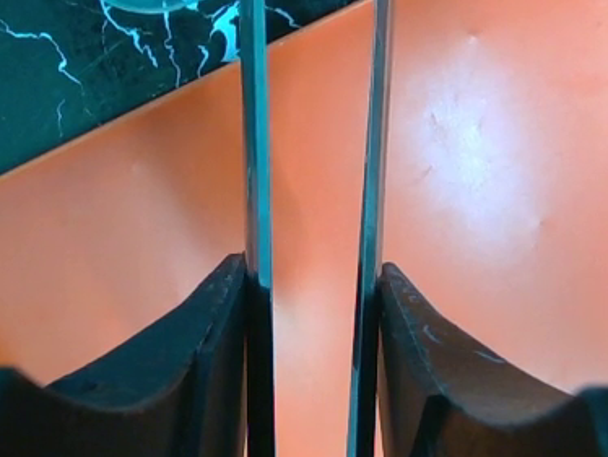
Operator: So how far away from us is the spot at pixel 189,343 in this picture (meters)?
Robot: 0.093 m from the camera.
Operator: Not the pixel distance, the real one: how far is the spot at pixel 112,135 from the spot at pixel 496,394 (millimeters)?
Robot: Approximately 161 mm.
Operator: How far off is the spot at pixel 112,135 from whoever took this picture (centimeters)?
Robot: The depth is 20.3 cm.
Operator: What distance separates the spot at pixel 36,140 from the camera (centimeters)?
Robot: Close to 20.3 cm.
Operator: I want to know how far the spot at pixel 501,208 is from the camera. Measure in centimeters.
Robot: Close to 21.6 cm.
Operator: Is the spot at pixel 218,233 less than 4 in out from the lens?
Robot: no
